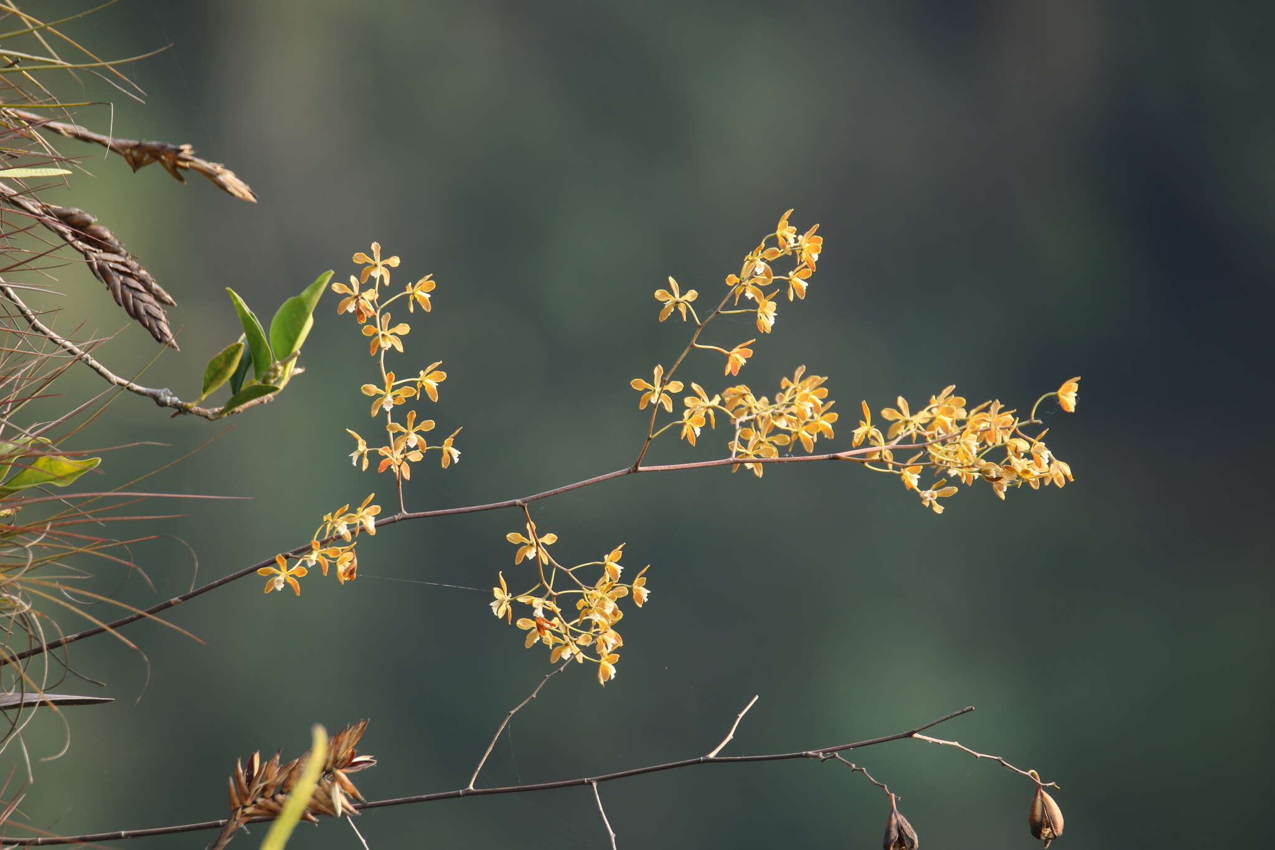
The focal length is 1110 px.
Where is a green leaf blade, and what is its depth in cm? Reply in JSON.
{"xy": [254, 335], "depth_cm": 43.6}
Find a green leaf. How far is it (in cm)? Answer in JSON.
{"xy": [296, 319], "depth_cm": 43.9}
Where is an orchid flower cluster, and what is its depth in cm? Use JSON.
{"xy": [744, 415], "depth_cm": 47.9}
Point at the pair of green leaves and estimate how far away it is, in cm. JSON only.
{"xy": [263, 348], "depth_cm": 43.9}
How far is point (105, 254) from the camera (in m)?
0.446
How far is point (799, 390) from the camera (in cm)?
46.4
